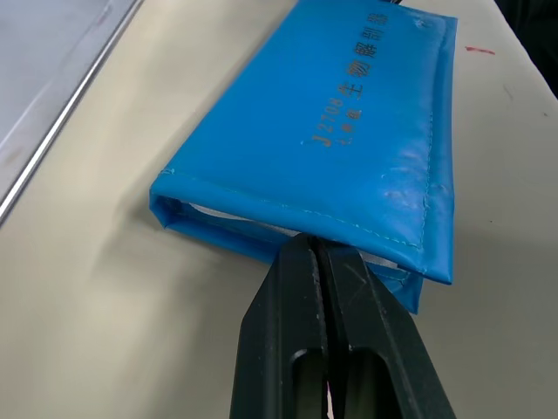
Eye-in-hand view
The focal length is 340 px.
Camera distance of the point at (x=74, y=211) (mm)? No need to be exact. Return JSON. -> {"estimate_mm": 114}
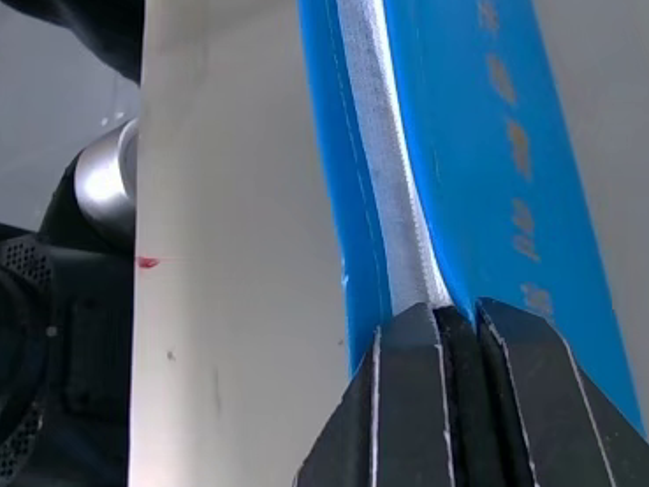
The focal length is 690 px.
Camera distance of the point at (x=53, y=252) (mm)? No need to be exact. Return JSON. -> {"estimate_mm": 360}
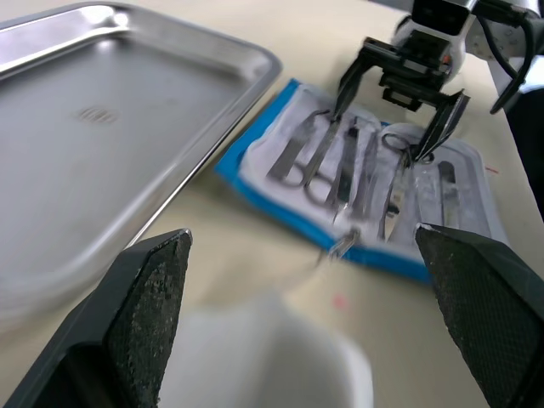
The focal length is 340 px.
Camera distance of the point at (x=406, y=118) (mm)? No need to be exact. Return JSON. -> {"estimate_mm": 316}
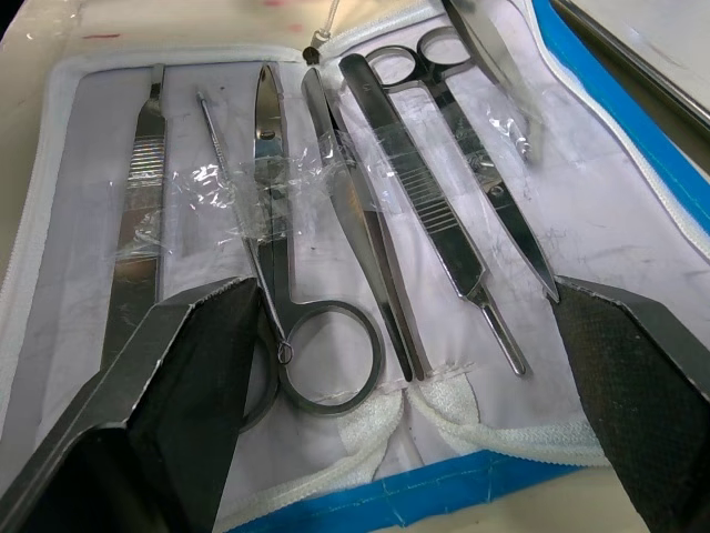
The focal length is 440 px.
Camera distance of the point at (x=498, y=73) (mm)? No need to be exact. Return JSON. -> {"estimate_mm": 145}
